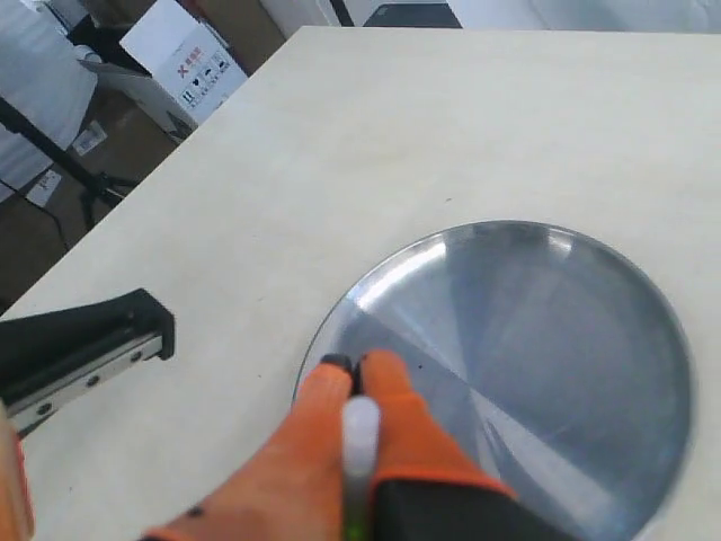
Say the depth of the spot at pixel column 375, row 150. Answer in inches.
approximately 23.0 inches
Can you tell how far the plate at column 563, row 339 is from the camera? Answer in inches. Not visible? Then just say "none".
approximately 13.8 inches
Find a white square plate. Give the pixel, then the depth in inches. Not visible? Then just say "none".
none
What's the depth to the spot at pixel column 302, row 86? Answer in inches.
approximately 30.0 inches
